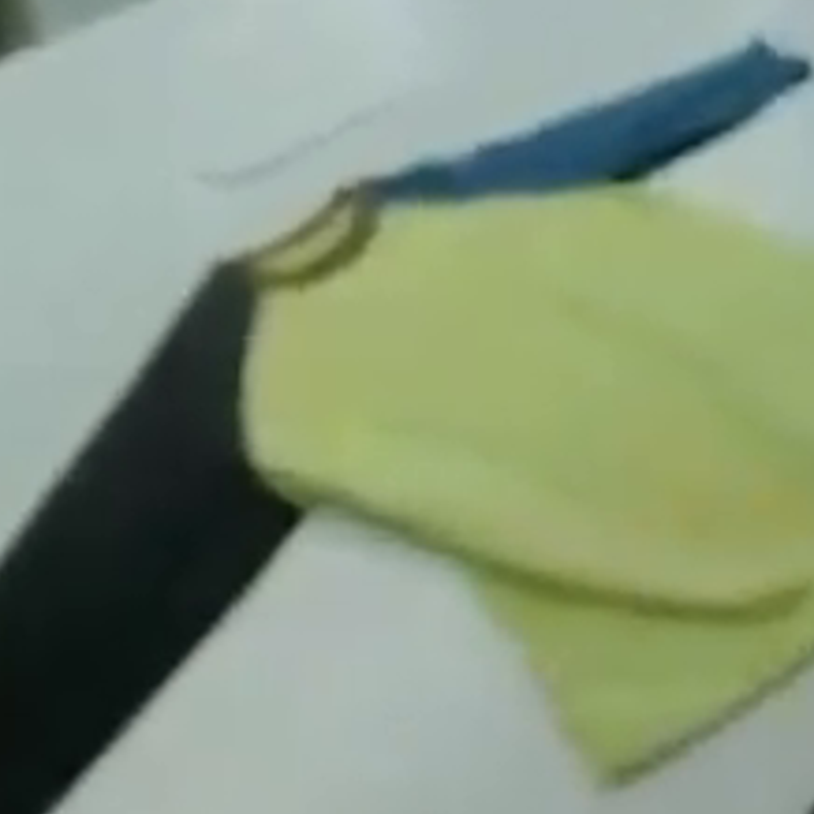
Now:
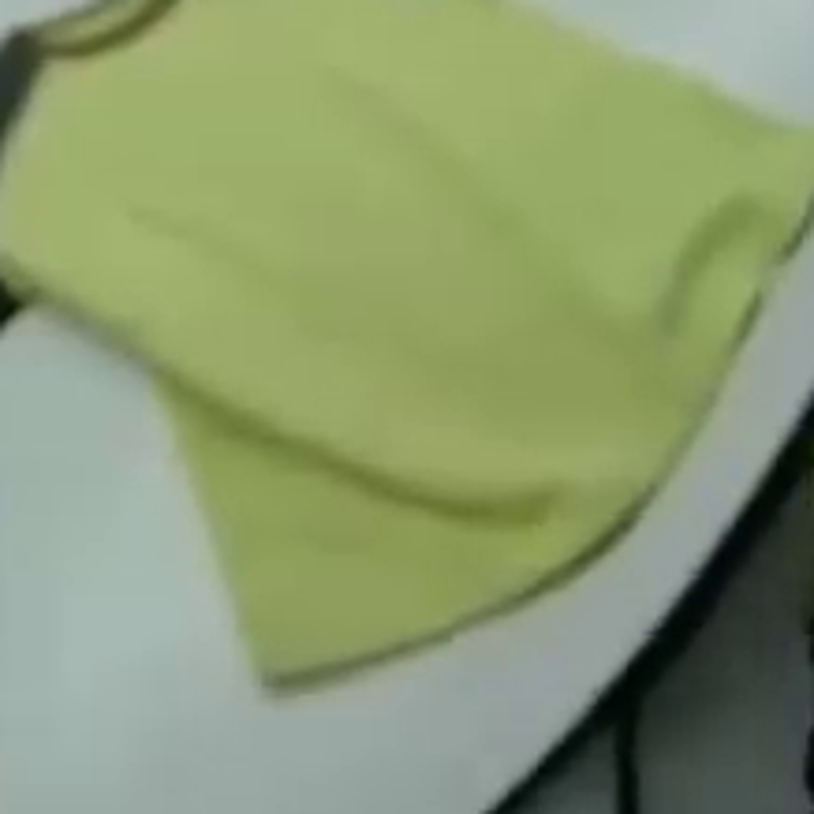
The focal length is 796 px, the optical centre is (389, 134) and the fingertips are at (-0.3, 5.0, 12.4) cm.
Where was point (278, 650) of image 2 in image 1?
[605, 750]
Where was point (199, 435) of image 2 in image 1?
[500, 596]
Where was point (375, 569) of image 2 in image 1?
[670, 673]
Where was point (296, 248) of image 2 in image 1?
[545, 436]
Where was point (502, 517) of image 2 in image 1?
[764, 612]
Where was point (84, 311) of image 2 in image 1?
[367, 511]
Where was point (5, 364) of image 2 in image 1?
[300, 559]
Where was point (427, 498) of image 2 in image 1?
[700, 609]
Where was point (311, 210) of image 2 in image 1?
[550, 404]
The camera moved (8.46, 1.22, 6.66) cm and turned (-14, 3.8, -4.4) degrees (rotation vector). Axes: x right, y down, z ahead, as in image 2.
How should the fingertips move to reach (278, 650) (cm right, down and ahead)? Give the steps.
Same point in image 1: (605, 750)
Lens distortion: too large to triangulate
Depth by eye: about 21.2 cm
Right of the camera: about -3.5 cm
Down from the camera: about 16.3 cm
From the fingertips = (right, down, depth) - fingertips = (-3.5, 16.3, 21.2) - (-0.3, 5.0, 12.4) = (-3.2, 11.3, 8.8) cm
Between the fingers? no
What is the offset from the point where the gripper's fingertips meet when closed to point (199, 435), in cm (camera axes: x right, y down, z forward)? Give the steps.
Same point in image 1: (500, 596)
Lens distortion: too large to triangulate
Depth by eye: about 27.1 cm
Right of the camera: about -7.0 cm
Down from the camera: about 11.0 cm
From the fingertips = (right, down, depth) - fingertips = (-7.0, 11.0, 27.1) - (-0.3, 5.0, 12.4) = (-6.7, 6.0, 14.7) cm
Between the fingers? no
